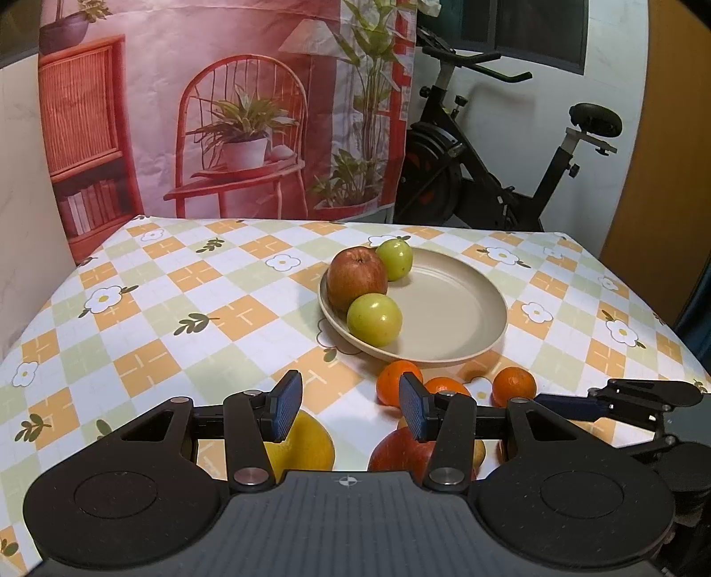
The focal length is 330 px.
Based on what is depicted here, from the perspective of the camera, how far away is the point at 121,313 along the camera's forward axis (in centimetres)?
31.0

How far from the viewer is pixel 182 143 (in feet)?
2.251

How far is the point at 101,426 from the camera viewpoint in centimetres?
19.9

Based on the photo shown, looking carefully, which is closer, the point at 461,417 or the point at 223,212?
the point at 461,417

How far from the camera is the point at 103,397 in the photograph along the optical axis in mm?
221

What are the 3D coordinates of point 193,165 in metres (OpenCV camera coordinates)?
(-0.399, -0.345, 0.741)

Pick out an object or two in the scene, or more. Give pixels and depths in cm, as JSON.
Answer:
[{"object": "lemon", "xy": [307, 444], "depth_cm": 16.9}]

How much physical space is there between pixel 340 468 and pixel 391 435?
0.054 m

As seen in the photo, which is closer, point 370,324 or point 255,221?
point 370,324

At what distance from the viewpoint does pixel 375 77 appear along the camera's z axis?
992 millimetres

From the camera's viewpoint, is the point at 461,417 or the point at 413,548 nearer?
the point at 413,548

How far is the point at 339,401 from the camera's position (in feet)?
0.822

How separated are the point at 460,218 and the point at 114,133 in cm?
133.5

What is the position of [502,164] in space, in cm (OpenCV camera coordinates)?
(71.4, -62.3, 132.4)

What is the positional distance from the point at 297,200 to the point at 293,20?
1.951 feet

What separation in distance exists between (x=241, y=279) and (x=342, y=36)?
925 mm

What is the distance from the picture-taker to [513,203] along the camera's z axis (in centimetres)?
107.5

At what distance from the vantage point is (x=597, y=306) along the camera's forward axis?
374mm
